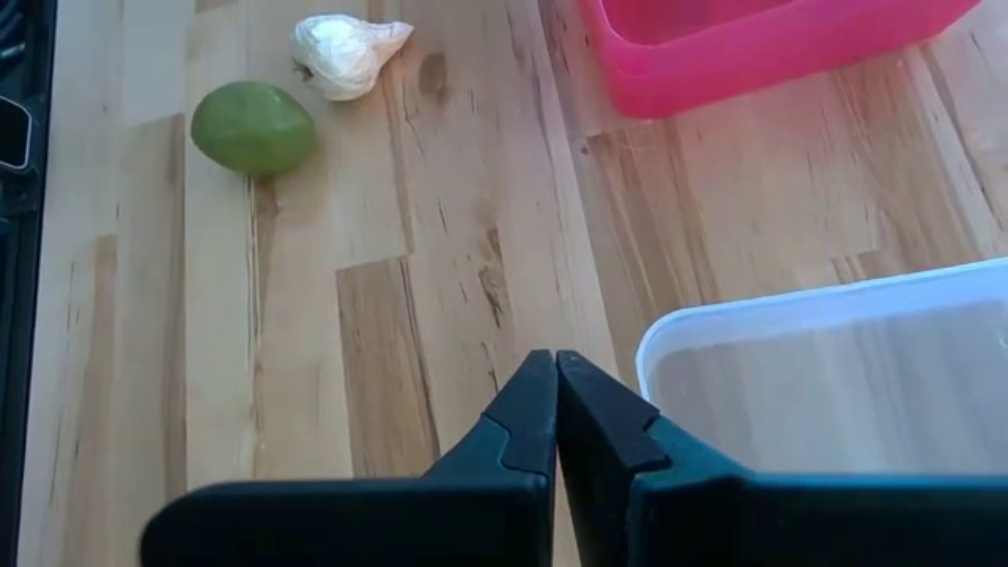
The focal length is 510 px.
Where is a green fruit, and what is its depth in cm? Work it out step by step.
Location: (254, 126)
Opposite edges: (234, 169), (275, 87)
Size in the image = √((275 − 234)² + (169 − 87)²) = 92 px
Physical size ≈ 4.7 cm
Distance = focal length × physical size ÷ size in the image = 510 × 4.7 ÷ 92 = 26.1 cm
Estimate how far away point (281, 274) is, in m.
0.271
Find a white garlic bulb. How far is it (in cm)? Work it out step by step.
Location: (344, 46)
Opposite edges: (293, 57), (389, 57)
Size in the image = 389 − 293 = 96 px
Physical size ≈ 5.1 cm
Distance = focal length × physical size ÷ size in the image = 510 × 5.1 ÷ 96 = 27.1 cm
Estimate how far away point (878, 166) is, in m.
0.238
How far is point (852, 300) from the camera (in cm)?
22.5
